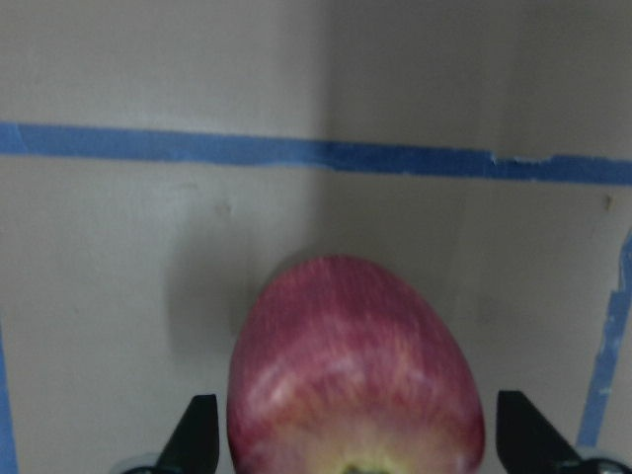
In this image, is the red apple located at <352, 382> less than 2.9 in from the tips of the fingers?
yes

